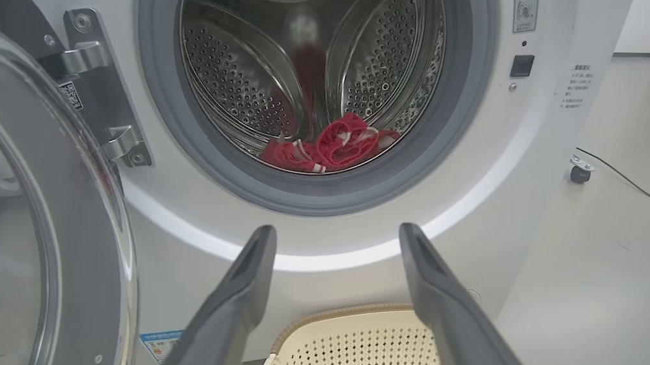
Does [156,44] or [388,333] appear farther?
[388,333]

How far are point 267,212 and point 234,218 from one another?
0.034m

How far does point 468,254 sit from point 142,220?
358 mm

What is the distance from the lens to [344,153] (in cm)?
37.3

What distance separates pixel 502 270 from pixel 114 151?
449 millimetres

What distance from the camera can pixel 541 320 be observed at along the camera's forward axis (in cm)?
60.3

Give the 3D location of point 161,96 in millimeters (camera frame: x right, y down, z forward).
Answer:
(-129, -68, 252)

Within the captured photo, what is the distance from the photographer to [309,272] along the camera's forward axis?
0.354m

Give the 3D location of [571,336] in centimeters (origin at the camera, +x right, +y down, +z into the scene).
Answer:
(48.7, 30.6, 57.8)

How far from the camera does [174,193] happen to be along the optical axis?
29.4 cm

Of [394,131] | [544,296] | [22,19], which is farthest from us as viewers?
[544,296]

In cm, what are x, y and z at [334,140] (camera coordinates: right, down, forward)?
(1.1, -4.9, 37.2)

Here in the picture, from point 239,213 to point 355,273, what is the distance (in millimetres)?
152

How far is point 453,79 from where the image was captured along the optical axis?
0.312m

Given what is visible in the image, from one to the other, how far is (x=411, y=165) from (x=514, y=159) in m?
0.103

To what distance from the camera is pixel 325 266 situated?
355 millimetres

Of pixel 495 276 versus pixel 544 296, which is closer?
pixel 495 276

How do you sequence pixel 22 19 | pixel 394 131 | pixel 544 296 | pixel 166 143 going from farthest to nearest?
pixel 544 296 > pixel 394 131 > pixel 166 143 > pixel 22 19

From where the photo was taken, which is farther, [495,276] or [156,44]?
[495,276]

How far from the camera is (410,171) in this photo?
0.342 metres

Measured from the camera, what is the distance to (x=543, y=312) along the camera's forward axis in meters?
0.621

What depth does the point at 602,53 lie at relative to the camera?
257mm

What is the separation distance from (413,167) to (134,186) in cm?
27.3
